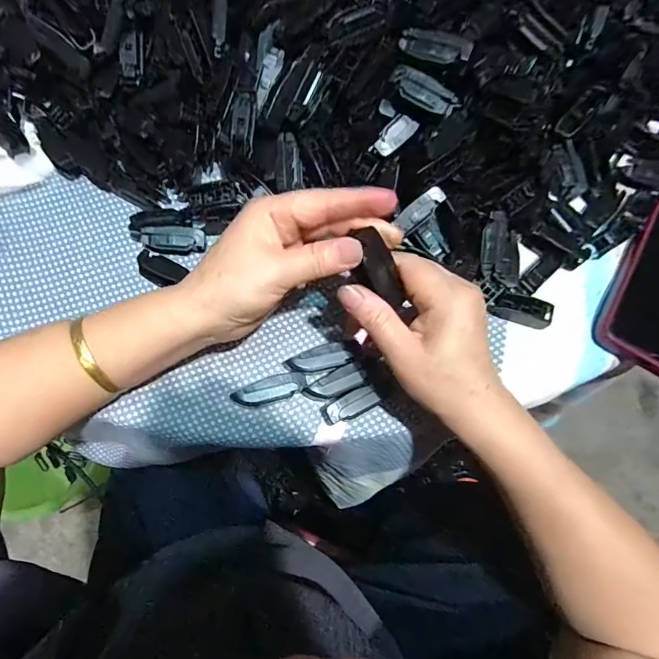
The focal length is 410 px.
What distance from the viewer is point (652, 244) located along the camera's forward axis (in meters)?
0.402

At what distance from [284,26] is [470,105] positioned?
0.146 meters

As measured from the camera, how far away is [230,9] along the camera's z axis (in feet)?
1.101

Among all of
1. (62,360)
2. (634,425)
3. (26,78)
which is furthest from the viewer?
(634,425)

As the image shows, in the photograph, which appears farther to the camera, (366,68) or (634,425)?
(634,425)

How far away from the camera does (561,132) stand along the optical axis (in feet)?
1.295

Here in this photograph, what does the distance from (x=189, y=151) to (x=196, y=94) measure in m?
0.038

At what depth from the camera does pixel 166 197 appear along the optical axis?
1.122 ft

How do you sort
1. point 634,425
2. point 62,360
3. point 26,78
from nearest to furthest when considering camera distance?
point 62,360 → point 26,78 → point 634,425

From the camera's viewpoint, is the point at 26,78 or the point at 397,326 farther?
the point at 26,78

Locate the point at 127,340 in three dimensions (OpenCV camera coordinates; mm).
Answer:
(-120, 7, 231)

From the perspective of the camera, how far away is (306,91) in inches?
12.79

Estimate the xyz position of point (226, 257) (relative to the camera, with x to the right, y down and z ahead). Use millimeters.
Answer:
(-59, -38, 231)

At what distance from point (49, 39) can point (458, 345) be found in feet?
1.205

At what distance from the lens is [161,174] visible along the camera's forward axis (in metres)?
0.329

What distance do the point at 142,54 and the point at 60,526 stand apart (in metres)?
1.062

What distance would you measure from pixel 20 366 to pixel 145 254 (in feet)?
0.402

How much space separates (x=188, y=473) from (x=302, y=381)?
0.394 m

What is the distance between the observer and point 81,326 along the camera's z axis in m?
0.236

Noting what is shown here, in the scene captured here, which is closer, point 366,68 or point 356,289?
point 356,289

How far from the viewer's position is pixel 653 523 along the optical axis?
1144mm

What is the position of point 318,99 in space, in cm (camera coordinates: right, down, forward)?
(-1.3, -16.1, 32.8)

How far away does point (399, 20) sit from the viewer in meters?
0.333
